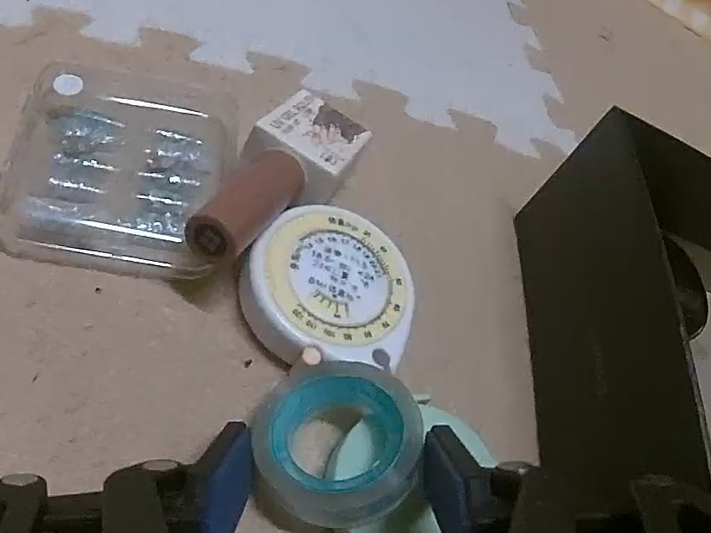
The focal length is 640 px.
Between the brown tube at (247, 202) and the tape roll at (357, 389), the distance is 6.0 cm.
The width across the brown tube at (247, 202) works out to 1.7 cm.
